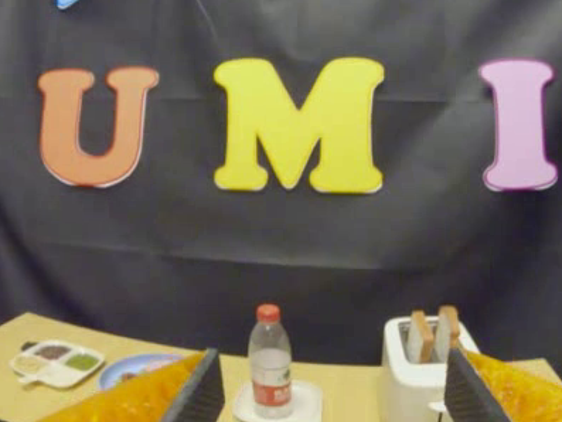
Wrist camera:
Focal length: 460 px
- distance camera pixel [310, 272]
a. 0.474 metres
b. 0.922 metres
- b. 0.922 metres
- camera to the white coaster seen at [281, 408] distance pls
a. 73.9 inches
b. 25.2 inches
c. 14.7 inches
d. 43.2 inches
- b. 25.2 inches
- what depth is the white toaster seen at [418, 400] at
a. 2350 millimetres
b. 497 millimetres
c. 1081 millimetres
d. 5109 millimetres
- b. 497 millimetres
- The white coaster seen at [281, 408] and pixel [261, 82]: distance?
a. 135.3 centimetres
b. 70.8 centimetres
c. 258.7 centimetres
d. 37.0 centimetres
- b. 70.8 centimetres
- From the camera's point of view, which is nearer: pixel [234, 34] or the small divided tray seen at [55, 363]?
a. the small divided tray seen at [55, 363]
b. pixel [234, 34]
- a. the small divided tray seen at [55, 363]
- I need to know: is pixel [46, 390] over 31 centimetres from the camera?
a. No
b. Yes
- b. Yes
